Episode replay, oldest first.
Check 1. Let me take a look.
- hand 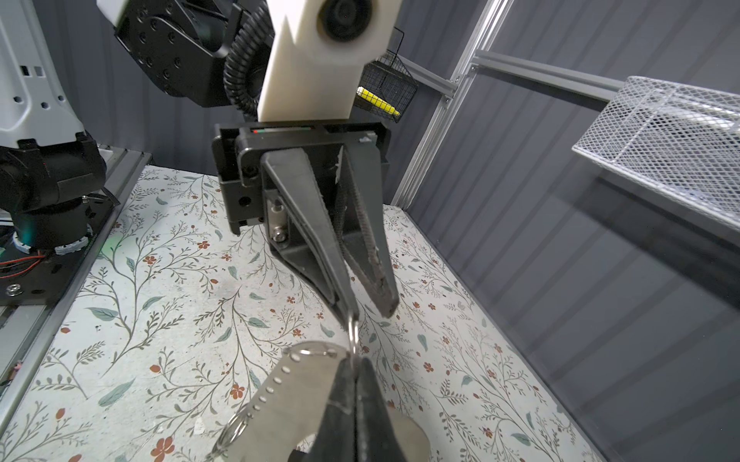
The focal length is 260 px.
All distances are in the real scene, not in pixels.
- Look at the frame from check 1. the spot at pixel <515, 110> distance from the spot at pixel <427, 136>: 25.7 cm
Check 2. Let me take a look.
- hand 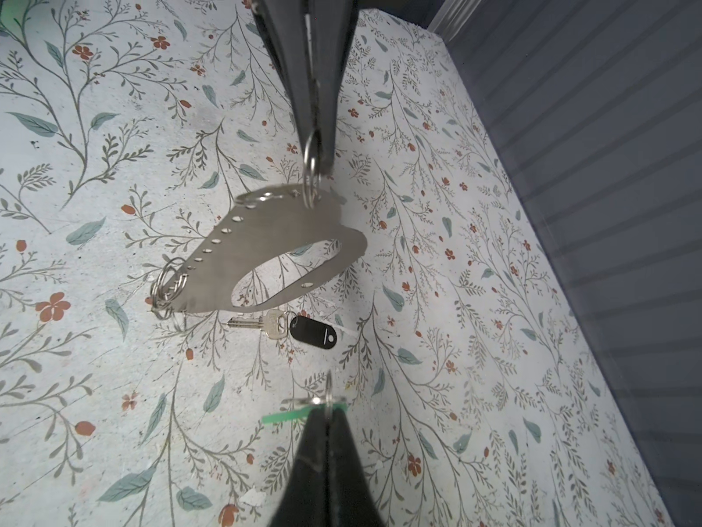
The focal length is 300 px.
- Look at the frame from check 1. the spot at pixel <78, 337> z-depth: 28.4 cm
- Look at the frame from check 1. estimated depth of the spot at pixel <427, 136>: 82.6 cm
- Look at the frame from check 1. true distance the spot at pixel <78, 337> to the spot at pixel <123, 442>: 12.6 cm
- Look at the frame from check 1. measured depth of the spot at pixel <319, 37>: 9.7 cm
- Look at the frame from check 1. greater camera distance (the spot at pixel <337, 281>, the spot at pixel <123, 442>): the spot at pixel <123, 442>
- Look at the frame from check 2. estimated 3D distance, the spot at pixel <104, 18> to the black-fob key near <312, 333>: 37.6 cm
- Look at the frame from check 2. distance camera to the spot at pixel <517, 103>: 61.2 cm
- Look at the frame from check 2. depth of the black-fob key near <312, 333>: 27.6 cm
